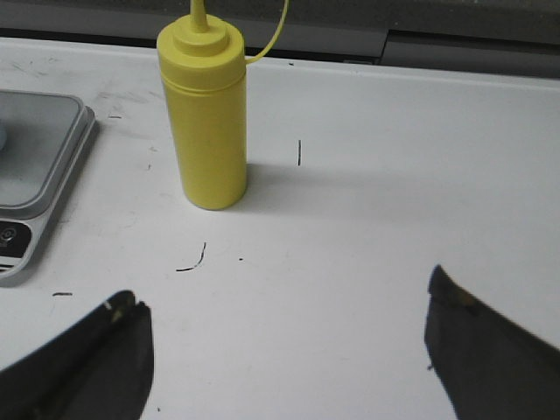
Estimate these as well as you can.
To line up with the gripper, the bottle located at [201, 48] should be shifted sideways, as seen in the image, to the right.
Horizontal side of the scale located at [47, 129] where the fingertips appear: right
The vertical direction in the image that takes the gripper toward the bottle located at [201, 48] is up.
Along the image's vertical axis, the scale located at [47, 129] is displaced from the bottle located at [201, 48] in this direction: down.
